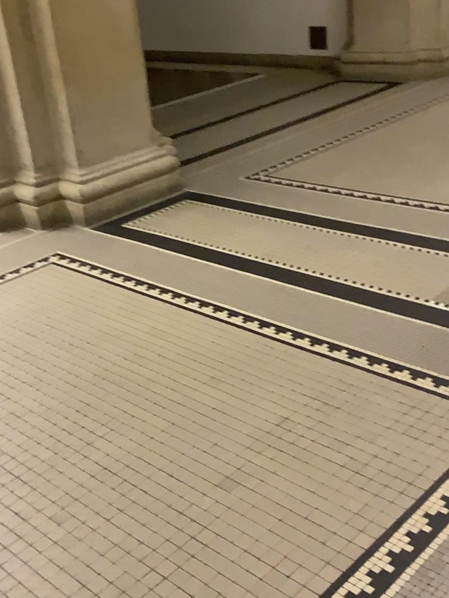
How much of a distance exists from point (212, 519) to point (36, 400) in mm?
858

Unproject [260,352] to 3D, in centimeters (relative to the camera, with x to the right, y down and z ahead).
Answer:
(12, 18, 272)

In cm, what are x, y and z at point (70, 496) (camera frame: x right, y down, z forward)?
(-41, 53, 210)

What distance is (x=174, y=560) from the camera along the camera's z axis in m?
1.85

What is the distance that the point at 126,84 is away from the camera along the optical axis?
4.15 metres

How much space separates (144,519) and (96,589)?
0.25m

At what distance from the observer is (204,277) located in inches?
132

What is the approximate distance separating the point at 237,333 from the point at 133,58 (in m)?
1.97

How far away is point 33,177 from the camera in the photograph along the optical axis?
13.7ft

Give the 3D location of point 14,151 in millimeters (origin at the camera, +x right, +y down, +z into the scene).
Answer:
(-1102, -777, 4130)

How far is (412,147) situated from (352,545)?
10.9 ft

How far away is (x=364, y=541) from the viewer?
1863 millimetres

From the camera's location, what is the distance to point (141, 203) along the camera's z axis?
429 cm

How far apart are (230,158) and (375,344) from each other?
243 centimetres

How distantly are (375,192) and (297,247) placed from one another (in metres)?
0.80

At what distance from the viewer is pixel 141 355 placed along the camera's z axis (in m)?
2.78

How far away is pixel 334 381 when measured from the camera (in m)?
2.50

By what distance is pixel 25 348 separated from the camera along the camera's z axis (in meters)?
2.91
